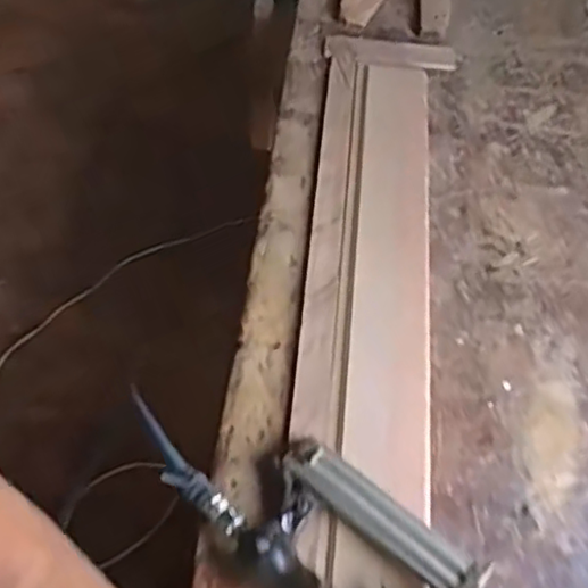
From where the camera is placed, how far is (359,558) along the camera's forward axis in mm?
647

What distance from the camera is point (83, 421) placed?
5.046 ft

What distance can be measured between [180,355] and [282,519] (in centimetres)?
94.8

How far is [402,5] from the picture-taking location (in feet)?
3.846

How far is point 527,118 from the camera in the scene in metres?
1.029

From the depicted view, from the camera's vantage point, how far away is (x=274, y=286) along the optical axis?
33.28 inches

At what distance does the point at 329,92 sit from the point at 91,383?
2.831 ft

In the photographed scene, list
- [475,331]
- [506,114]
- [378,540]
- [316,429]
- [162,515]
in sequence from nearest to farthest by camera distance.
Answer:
[378,540], [316,429], [475,331], [506,114], [162,515]

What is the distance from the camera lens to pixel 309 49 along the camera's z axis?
1091mm

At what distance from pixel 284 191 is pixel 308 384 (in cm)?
28.1

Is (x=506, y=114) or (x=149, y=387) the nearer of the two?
(x=506, y=114)

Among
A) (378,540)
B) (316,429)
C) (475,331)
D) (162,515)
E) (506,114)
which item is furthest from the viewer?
(162,515)

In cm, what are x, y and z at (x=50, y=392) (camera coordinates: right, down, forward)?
(-51.2, 20.8, 159.2)

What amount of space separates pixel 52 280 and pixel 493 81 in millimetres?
1079

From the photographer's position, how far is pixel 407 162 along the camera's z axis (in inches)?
37.34

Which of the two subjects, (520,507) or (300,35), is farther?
(300,35)

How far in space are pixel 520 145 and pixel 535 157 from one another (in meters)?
0.029

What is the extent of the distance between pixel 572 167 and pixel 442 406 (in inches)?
16.41

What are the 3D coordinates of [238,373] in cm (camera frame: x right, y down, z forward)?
(-5.7, 8.2, 77.4)

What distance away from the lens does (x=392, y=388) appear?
2.562 ft

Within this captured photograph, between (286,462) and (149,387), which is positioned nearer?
(286,462)

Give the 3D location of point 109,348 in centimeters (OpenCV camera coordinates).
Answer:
(-39.3, 11.6, 160.8)

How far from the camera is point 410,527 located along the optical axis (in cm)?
65.4
